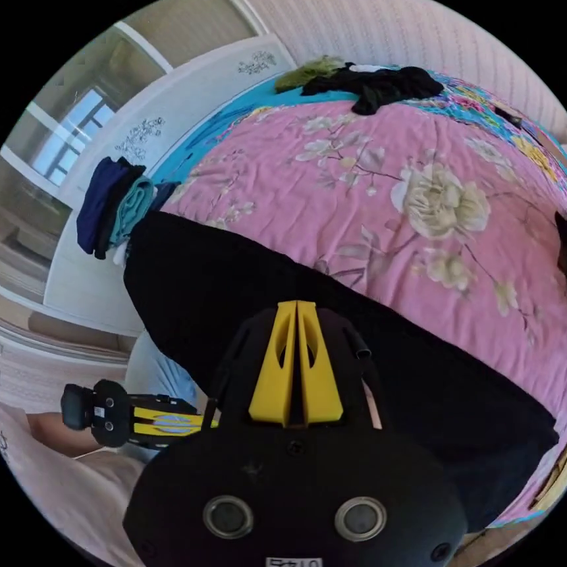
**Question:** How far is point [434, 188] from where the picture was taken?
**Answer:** about 21.8 cm

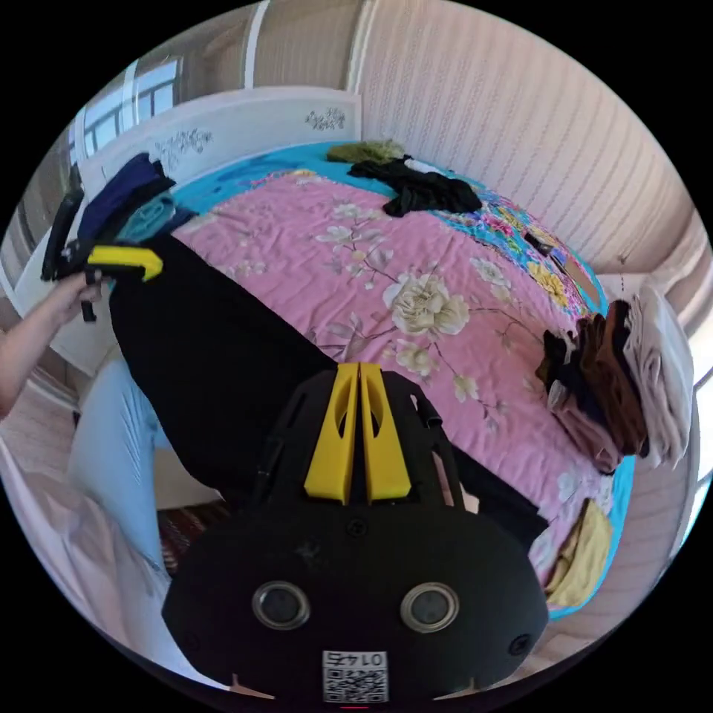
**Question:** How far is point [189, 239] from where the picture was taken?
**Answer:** about 41.9 cm

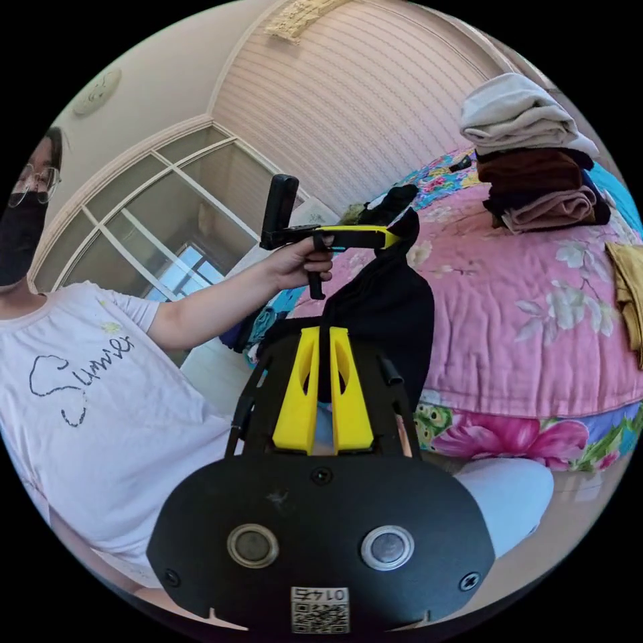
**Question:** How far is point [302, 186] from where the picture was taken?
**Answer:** about 176.5 cm

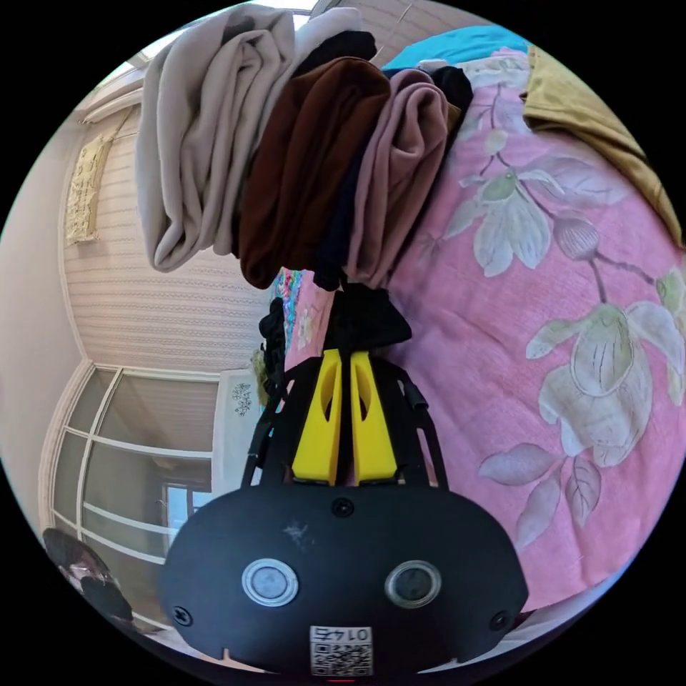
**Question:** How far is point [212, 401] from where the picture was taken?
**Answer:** about 175.9 cm

